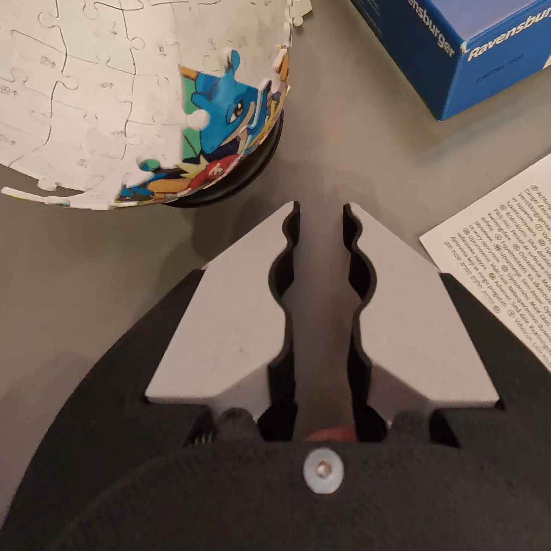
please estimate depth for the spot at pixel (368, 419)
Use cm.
around 13.8 cm
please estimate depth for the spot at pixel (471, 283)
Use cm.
around 13.2 cm
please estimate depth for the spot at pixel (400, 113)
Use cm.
around 14.8 cm
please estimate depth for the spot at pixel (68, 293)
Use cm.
around 18.6 cm
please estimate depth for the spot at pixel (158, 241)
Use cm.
around 17.6 cm
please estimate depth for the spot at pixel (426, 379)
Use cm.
around 6.6 cm
